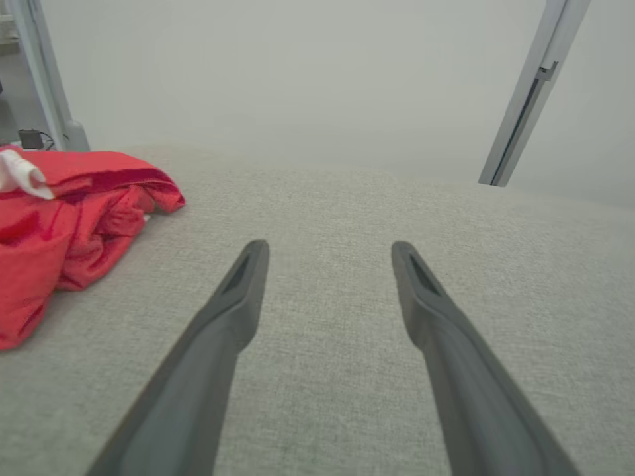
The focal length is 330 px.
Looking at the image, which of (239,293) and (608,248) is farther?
(608,248)

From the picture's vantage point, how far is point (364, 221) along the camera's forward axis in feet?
0.973

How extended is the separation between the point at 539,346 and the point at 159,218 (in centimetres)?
30.1

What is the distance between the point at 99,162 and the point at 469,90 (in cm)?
62.4

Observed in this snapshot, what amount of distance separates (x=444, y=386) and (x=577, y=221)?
36.7 centimetres

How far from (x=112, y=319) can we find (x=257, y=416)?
0.353ft

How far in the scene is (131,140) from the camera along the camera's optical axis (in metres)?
0.813

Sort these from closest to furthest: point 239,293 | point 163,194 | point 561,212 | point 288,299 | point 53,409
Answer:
point 239,293
point 53,409
point 288,299
point 163,194
point 561,212

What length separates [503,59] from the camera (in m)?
0.560

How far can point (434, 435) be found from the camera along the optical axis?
0.509 ft

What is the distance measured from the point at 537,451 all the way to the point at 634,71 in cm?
79.6

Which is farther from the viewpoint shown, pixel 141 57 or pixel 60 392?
pixel 141 57

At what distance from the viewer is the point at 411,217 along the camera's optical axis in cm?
30.8

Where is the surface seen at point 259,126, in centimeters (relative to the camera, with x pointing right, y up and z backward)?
(-12.8, 24.7, -72.1)

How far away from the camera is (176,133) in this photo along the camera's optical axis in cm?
77.6

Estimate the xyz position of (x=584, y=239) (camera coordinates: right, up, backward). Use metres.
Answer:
(0.262, -0.002, -0.298)

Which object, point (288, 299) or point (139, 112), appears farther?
point (139, 112)

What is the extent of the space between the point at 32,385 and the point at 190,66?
674 millimetres

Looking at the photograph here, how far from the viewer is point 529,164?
0.661 meters

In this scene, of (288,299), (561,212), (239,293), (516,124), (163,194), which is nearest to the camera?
(239,293)

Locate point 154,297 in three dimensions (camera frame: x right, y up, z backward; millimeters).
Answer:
(-104, -38, -214)

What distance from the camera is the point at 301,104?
675mm

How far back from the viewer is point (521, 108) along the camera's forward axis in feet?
1.979
